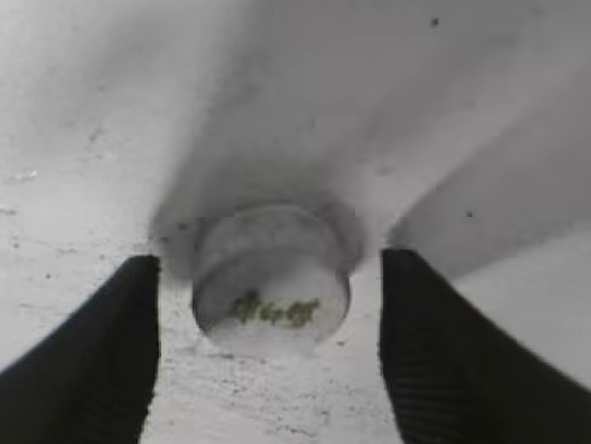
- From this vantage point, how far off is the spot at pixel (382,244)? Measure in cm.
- 12 cm
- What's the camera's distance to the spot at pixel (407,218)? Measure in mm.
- 114 mm
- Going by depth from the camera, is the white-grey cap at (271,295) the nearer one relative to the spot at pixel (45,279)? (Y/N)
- Y
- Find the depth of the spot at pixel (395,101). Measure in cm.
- 10 cm
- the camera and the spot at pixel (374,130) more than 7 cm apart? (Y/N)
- Y
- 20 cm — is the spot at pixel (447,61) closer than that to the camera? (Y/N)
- Y
